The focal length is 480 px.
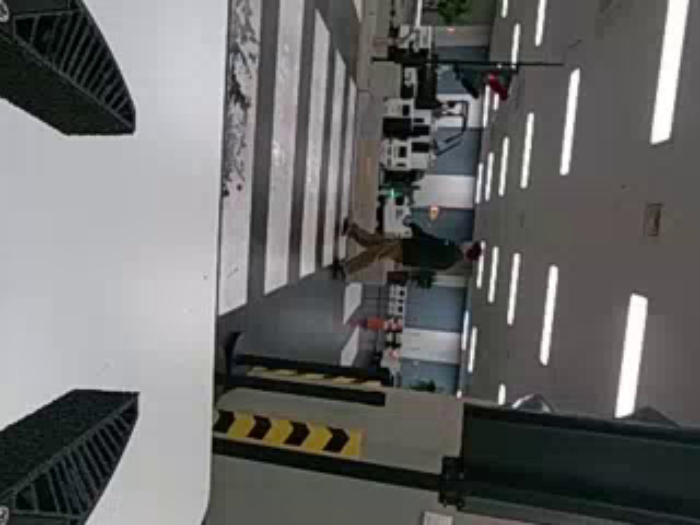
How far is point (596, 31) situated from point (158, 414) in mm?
6347

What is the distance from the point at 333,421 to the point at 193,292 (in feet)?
6.599

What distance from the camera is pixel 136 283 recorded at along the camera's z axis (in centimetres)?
40.7

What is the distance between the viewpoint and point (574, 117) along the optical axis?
5880 mm

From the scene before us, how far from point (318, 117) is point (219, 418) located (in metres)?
2.842

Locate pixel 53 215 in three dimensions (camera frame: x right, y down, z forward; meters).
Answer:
(-0.199, -0.032, 0.303)

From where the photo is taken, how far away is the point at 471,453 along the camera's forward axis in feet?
4.755

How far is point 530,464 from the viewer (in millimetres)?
1421

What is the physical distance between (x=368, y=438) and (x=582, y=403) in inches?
133.97

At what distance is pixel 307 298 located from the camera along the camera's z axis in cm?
444.1

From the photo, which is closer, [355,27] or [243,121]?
[243,121]

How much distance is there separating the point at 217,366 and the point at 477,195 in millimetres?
10238

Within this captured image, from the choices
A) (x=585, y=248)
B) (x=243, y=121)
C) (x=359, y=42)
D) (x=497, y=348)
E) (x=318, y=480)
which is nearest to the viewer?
(x=318, y=480)

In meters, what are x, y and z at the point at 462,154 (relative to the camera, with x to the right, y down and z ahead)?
(2.702, -2.632, 11.753)

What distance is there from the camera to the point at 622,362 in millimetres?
3958

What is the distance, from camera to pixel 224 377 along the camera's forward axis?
7.555 feet

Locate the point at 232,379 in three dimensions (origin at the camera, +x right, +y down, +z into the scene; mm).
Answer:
(-577, 574, 2293)

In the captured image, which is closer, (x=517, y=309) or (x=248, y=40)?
(x=248, y=40)

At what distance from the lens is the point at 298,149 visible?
3.706 m

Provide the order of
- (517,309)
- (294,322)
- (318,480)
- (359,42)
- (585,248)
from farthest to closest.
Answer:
1. (517,309)
2. (359,42)
3. (585,248)
4. (294,322)
5. (318,480)

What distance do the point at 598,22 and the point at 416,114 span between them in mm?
4481

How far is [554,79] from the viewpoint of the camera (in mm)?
6947

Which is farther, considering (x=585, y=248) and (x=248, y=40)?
(x=585, y=248)
